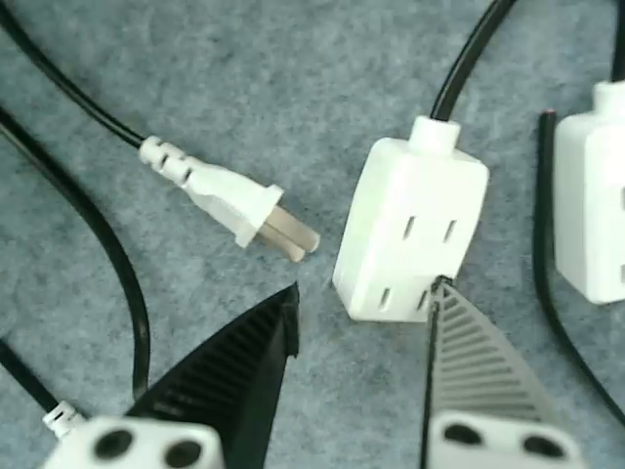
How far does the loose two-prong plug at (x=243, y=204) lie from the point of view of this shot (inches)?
5

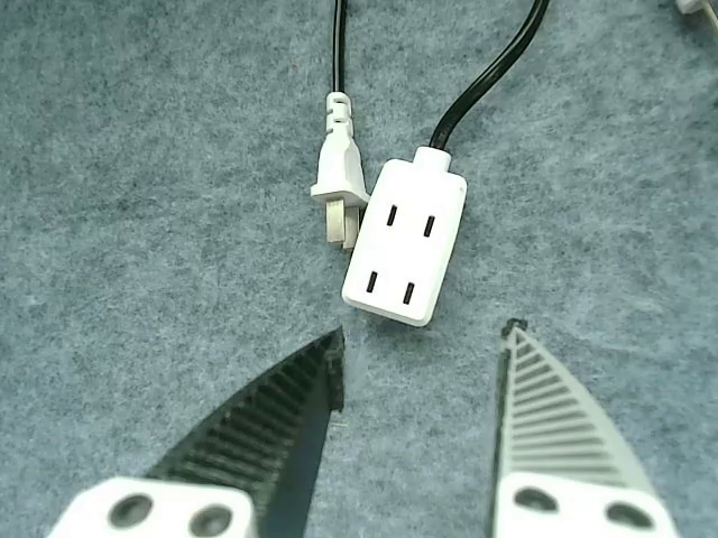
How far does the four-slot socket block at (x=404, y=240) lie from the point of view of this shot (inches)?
6

